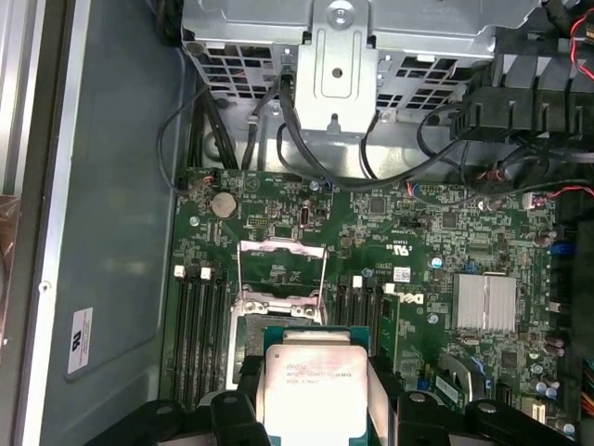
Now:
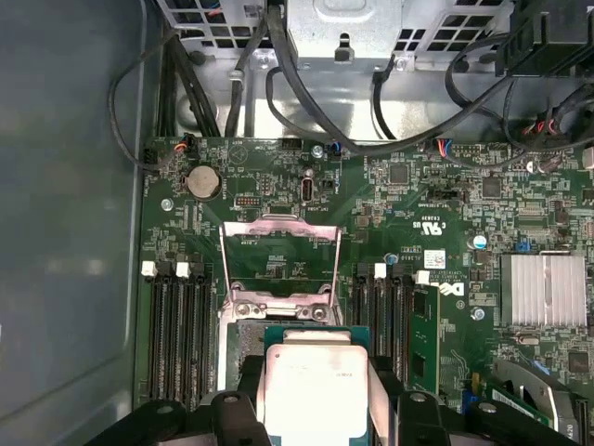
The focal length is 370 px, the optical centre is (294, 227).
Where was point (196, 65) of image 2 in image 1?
[221, 108]
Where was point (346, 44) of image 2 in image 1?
[335, 121]
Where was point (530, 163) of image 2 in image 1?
[481, 202]
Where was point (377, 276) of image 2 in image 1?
[355, 286]
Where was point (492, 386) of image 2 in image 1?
[437, 374]
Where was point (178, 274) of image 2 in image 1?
[202, 277]
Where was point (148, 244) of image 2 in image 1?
[177, 251]
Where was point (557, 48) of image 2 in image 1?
[488, 129]
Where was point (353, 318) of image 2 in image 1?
[335, 317]
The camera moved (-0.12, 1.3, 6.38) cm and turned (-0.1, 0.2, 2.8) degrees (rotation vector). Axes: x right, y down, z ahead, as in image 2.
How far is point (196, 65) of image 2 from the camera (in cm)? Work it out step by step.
In image 1: (221, 108)
Lens distortion: small
Without the rotation = (221, 108) rotated by (0.1, -0.2, -2.8) degrees = (214, 111)
Shift in y = 111 - 65 = 46 px
Pixels from centre = 111 - 227 = -116 px
Depth = (focal length * move down - pixels from centre * move ahead) / shift = (370 * 1.3 - (-116) * 6.38) / 46 = (481 - (-740.08)) / 46 = 1221.08 / 46 = 26.5 cm
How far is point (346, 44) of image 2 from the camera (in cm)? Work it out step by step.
In image 1: (335, 121)
Lens distortion: small
Without the rotation = (335, 121) rotated by (0.1, -0.2, -2.8) degrees = (328, 118)
Shift in y = 118 - 44 = 74 px
Pixels from centre = 118 - 227 = -109 px
Depth = (focal length * move down - pixels from centre * move ahead) / shift = (370 * 1.3 - (-109) * 6.38) / 74 = (481 - (-695.42)) / 74 = 1176.42 / 74 = 15.9 cm
